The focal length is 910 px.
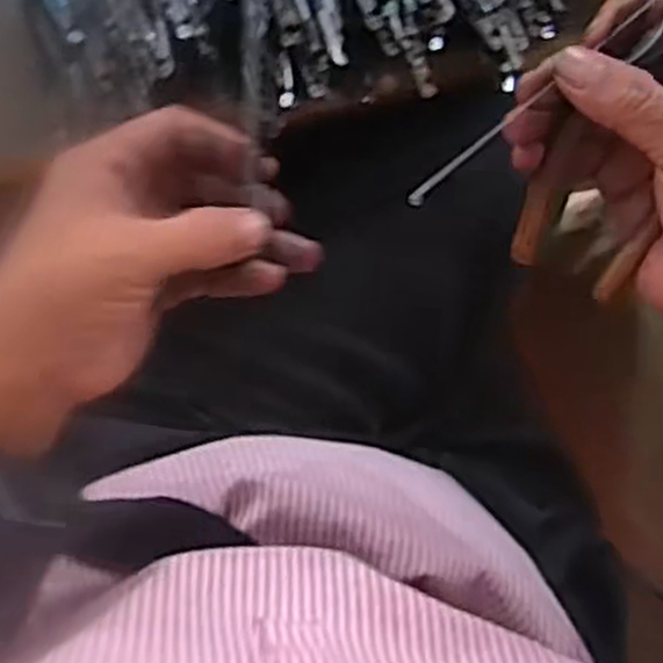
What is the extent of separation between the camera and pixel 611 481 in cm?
83.2

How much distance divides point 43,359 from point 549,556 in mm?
308

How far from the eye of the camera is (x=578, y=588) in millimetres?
516

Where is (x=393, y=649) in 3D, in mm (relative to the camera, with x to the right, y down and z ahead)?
(18, 96, 314)

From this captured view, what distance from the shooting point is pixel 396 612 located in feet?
1.08

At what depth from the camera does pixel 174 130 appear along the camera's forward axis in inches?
13.08

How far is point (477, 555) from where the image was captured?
0.42 meters

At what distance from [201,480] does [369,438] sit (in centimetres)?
12.2

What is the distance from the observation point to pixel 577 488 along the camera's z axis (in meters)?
0.54

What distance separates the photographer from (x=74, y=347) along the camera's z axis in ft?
1.03

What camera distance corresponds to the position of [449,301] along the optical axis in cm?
49.4

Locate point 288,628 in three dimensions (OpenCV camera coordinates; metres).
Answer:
(-0.015, 0.091, 0.315)

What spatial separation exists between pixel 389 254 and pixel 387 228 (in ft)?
0.05

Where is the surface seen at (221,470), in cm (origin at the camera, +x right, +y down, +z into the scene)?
(-4.9, 5.7, 41.1)

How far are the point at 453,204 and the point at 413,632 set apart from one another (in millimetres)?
224

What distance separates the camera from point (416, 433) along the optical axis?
1.660ft
